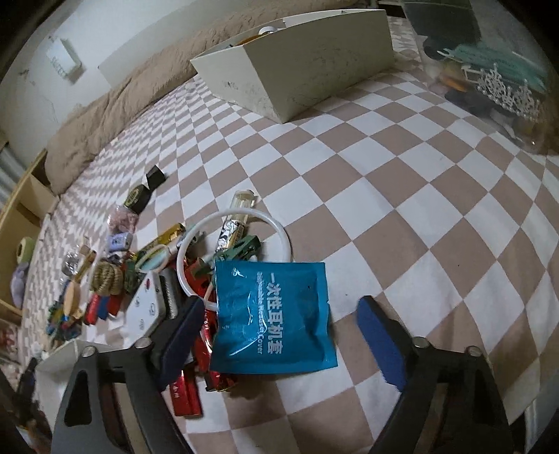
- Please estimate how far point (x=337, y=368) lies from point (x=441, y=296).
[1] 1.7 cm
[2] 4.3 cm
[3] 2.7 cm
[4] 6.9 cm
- 4
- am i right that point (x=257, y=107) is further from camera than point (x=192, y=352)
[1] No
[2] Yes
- 2
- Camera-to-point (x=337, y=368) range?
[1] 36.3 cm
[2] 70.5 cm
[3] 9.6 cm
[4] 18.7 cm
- 3
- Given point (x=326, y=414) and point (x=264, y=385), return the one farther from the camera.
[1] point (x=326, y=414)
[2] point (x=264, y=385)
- 2
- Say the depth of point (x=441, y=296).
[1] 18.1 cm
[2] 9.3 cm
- 2
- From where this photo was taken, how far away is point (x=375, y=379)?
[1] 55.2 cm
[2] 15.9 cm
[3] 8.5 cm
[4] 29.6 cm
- 3
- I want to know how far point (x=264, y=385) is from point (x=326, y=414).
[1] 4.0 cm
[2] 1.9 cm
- 1
